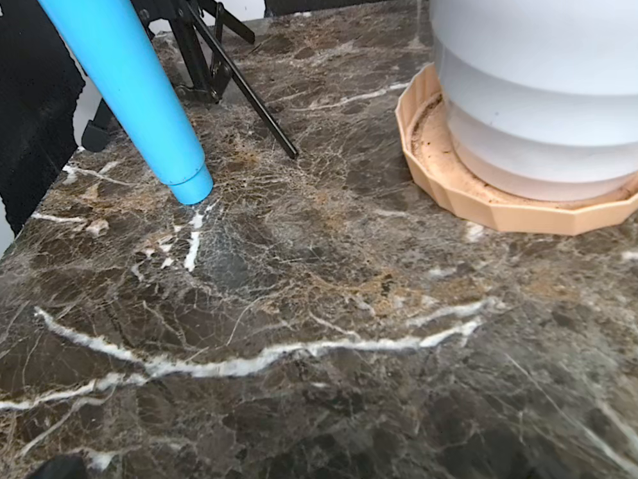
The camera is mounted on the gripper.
(1) how far to strafe and how far to raise or lower to aim at the wide white pot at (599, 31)
[cm]
Solution: 9.1 to the right, 7.8 up
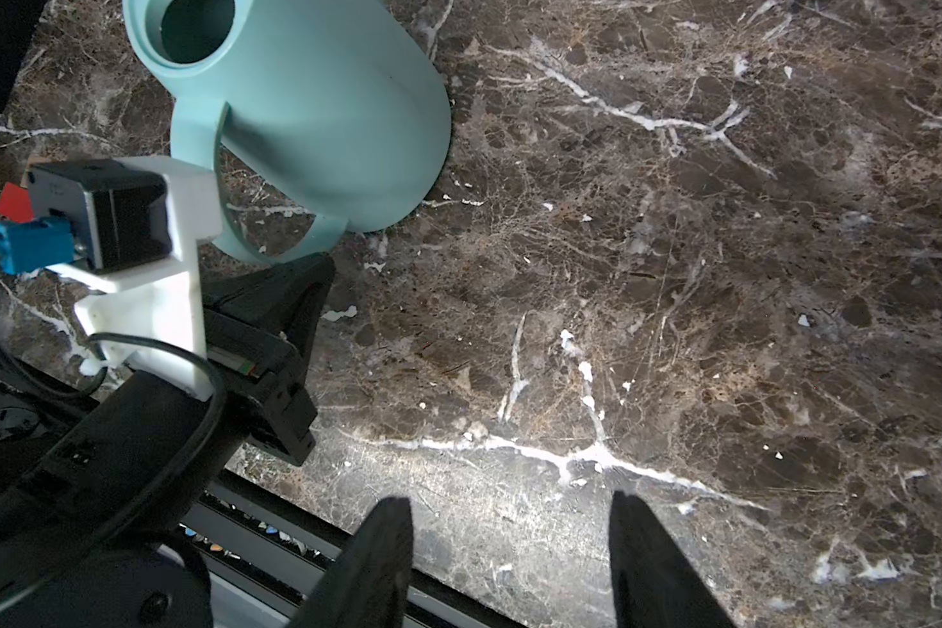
(2) how far to strafe and how far to raise or lower to aim at the teal watering can
[cm]
Solution: 10.4 to the left, 7.0 up
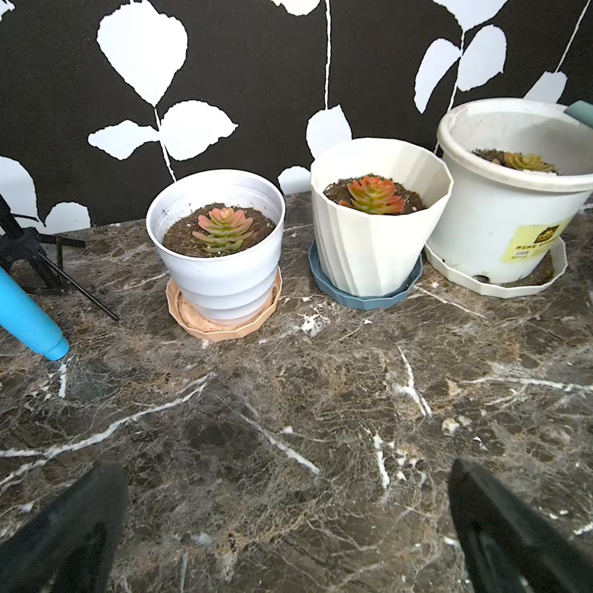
(3) how far to strafe and how far to raise or lower to aim at the wide white pot at (509, 213)
[cm]
Solution: 21.5 to the right, 0.4 up
